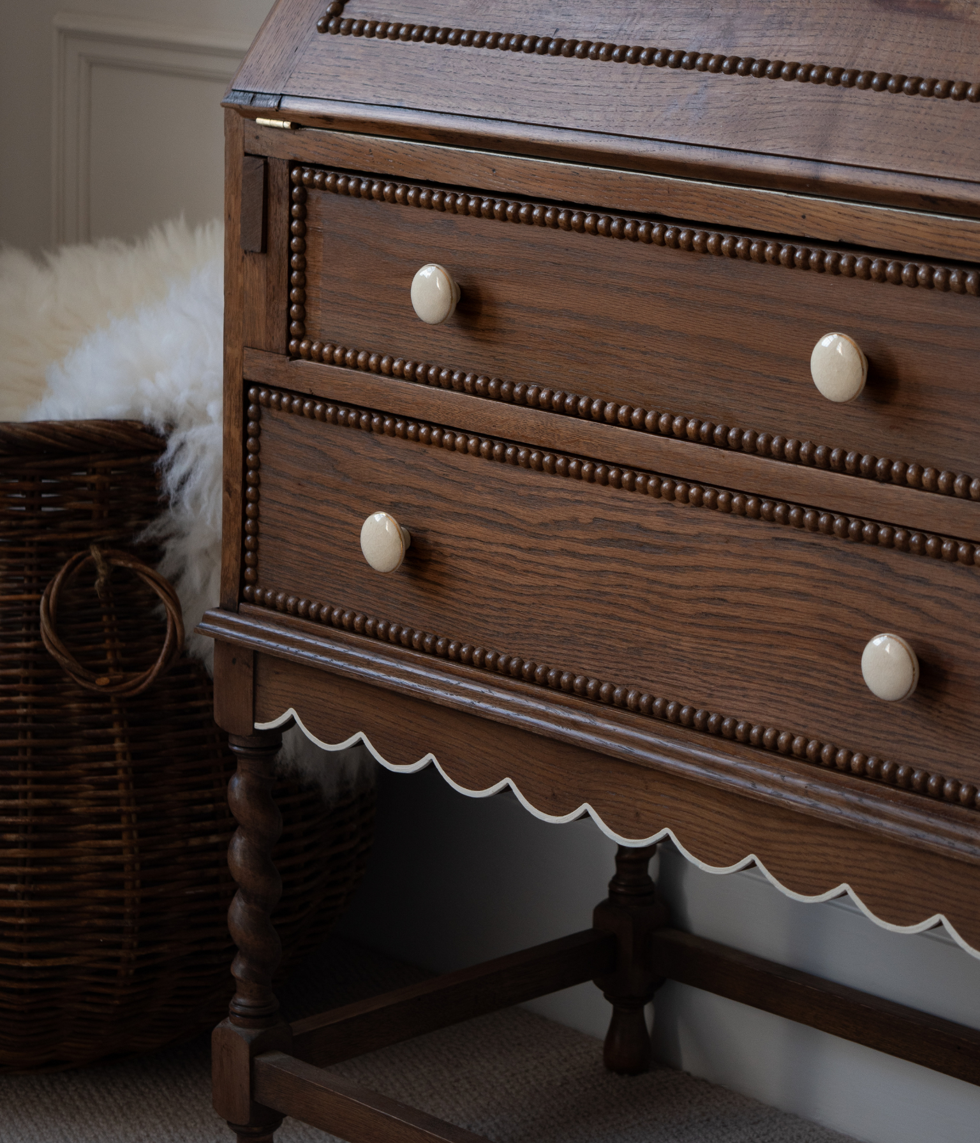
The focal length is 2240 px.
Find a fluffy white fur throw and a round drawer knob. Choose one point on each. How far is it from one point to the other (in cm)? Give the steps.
Fluffy white fur throw: pixel (147, 377), depth ≈ 173.6 cm
Round drawer knob: pixel (838, 367), depth ≈ 131.2 cm
Difference across the image ≈ 47.1 cm
Depth difference = 173.6 − 131.2 = 42.4 cm
Distance = √(difference across the image² + depth difference²) = √(47.1² + 42.4²) = 63.4 cm
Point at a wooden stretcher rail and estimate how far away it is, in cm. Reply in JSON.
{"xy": [453, 998], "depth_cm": 177.8}
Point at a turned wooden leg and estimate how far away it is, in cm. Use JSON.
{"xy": [631, 959], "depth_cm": 193.6}
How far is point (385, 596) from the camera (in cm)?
152.4
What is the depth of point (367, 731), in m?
1.565
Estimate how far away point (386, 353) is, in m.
1.493
